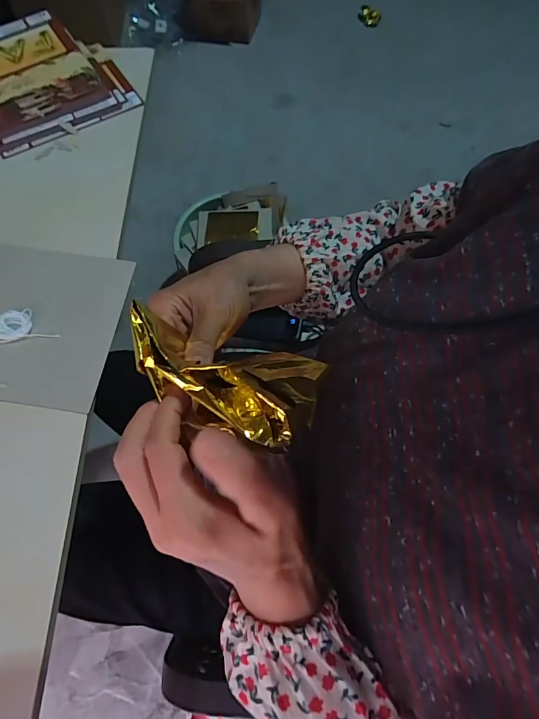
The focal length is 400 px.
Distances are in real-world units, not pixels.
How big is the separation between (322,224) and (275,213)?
717 mm

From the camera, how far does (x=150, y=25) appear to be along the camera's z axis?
5.852 feet

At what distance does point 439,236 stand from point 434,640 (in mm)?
246

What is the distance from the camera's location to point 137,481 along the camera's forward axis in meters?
0.20

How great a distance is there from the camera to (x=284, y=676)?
223 millimetres

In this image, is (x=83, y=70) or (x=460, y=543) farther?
(x=83, y=70)

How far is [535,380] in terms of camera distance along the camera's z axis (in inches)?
8.23

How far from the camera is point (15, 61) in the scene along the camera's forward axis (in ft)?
1.50

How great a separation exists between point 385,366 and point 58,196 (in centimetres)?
42.5

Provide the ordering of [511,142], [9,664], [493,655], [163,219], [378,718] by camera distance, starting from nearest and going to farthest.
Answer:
[493,655], [378,718], [9,664], [163,219], [511,142]

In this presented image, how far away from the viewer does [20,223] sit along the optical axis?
420mm

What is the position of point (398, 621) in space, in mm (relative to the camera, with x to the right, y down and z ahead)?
(67, 139, 226)

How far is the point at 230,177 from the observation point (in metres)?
1.71

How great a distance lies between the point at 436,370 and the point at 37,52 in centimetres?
60.0

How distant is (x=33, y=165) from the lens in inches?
17.50

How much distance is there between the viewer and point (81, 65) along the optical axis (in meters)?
0.46

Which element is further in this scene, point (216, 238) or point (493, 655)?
point (216, 238)

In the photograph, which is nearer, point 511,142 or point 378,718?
point 378,718

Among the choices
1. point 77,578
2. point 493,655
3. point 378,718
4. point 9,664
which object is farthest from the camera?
point 77,578

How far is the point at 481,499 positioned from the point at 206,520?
13.7 centimetres

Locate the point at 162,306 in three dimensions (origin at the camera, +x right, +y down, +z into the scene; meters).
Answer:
(-0.080, -0.040, 0.285)

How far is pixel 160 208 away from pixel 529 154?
1321mm

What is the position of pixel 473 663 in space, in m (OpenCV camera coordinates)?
(0.094, 0.141, 0.202)
